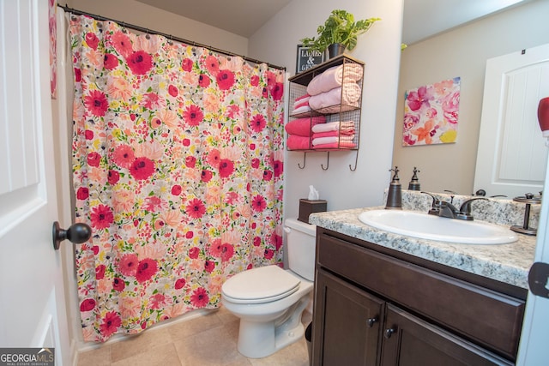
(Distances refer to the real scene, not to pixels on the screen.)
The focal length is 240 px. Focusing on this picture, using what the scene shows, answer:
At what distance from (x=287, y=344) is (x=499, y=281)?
52.4 inches

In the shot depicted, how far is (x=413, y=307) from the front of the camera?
0.69 metres

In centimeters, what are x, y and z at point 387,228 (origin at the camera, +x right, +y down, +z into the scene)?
(37, 15, 78)

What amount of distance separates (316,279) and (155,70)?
155 cm

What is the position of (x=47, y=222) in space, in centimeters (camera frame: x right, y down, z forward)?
(-47, 8, 48)

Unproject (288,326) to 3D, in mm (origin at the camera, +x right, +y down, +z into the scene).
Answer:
(97, 978, 1609)

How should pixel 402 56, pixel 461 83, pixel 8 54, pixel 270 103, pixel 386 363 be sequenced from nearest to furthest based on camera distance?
pixel 8 54 < pixel 386 363 < pixel 461 83 < pixel 402 56 < pixel 270 103

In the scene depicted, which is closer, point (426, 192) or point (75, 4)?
point (426, 192)

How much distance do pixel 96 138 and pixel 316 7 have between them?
5.67 ft

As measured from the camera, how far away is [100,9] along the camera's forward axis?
1.89 metres

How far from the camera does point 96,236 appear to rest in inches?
55.0

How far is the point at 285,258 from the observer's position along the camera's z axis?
2.13m

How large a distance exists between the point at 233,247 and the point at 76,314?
3.34 ft

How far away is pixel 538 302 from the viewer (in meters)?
0.39

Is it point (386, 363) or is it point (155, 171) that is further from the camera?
point (155, 171)

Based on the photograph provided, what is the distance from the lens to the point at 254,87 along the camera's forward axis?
1.90 m

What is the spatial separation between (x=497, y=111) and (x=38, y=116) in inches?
56.3

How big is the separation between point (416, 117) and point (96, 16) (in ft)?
6.07

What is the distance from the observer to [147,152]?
1.51 metres

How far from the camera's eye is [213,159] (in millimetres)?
1743

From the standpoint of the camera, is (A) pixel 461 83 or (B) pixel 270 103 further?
(B) pixel 270 103

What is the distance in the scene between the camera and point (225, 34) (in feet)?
8.11

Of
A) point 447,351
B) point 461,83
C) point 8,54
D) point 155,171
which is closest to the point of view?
point 8,54
